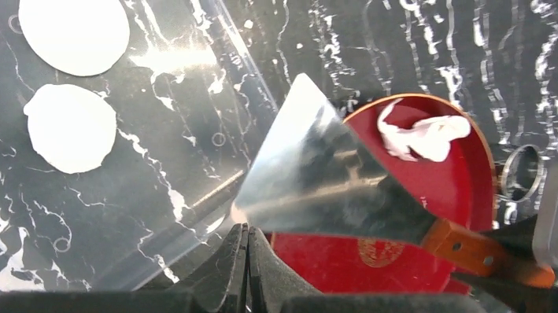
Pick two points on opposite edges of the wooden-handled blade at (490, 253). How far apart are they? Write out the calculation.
Real size ≈ 2.4 cm
Edges: (482, 275), (496, 241)
Apparent size = sqrt((496 - 482)^2 + (275 - 241)^2) = 37 px
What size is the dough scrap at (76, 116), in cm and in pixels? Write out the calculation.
Real size ≈ 5.7 cm
Edges: (44, 158), (95, 94)
Apparent size = sqrt((95 - 44)^2 + (158 - 94)^2) = 82 px
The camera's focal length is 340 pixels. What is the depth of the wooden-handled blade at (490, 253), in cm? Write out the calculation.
Distance = focal length * real size / apparent size = 340 * 2.4 / 37 = 22.1 cm
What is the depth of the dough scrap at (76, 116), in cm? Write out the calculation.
Distance = focal length * real size / apparent size = 340 * 5.7 / 82 = 23.6 cm
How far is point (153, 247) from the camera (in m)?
0.28
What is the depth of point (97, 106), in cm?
24.0
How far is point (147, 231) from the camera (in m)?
0.27
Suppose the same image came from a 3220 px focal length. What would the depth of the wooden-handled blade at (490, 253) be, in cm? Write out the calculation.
Distance = focal length * real size / apparent size = 3220 * 2.4 / 37 = 208.9 cm
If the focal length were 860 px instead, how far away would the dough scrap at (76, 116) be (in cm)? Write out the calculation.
Distance = focal length * real size / apparent size = 860 * 5.7 / 82 = 59.8 cm
